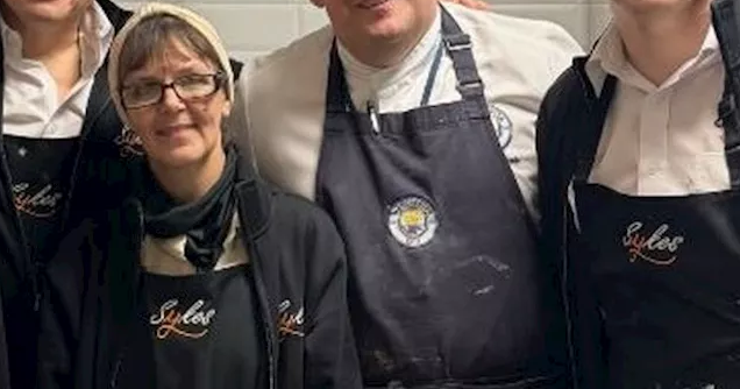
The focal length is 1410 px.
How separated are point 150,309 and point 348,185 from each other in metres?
0.34

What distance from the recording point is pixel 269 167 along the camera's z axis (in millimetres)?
2059

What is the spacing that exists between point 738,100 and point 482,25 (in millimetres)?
498

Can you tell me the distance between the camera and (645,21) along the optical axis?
1777mm

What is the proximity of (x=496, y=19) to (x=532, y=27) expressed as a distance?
7 cm

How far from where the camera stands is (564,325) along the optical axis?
199cm

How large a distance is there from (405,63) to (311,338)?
0.44 m

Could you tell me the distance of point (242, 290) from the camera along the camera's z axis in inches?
71.8

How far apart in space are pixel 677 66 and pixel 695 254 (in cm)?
25

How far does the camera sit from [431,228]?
1.96 m

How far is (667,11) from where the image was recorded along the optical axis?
1745 mm

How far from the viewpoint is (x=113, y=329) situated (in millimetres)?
1810

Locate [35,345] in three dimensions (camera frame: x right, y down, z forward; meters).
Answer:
(-0.44, 0.20, 1.87)

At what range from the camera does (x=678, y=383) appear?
1.81 m

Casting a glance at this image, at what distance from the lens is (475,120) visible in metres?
2.03

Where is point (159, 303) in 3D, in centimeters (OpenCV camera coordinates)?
(-27, 14, 181)

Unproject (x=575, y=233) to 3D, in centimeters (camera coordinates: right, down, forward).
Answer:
(28, 5, 191)

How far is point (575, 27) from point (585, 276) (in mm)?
1069
